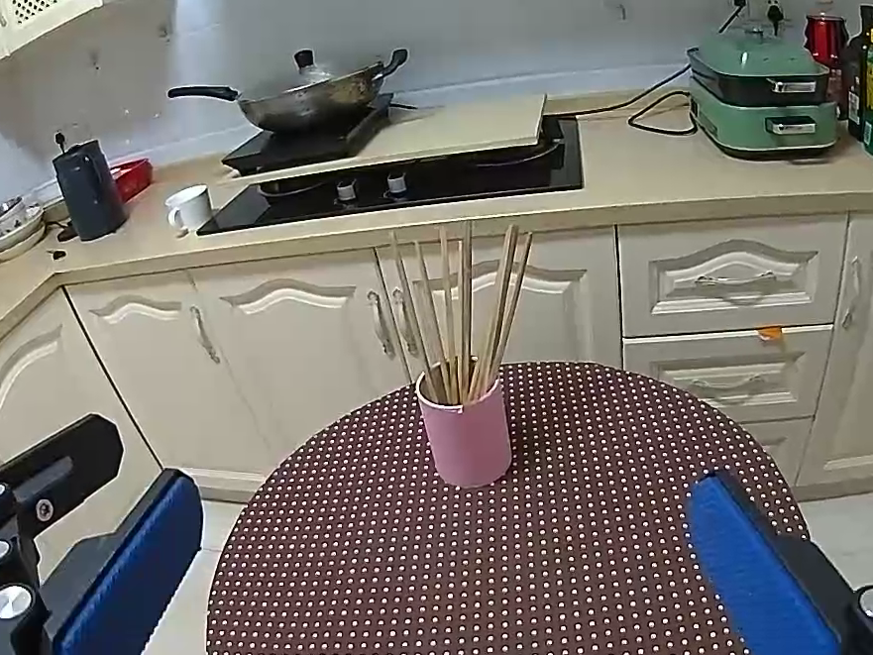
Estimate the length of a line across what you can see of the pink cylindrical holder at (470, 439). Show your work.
Real size ≈ 7.8 cm
Edges: (426, 435), (507, 424)
Apparent size = √((507 - 426)² + (435 - 424)²) = 82 px
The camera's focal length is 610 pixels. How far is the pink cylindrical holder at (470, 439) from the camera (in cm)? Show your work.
Distance = focal length · real size / apparent size = 610 · 7.8 / 82 = 58.0 cm
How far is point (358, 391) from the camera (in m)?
1.206
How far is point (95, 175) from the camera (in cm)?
124.7
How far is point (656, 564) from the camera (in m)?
0.467
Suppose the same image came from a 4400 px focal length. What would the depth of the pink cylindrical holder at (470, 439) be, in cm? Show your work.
Distance = focal length · real size / apparent size = 4400 · 7.8 / 82 = 418.5 cm
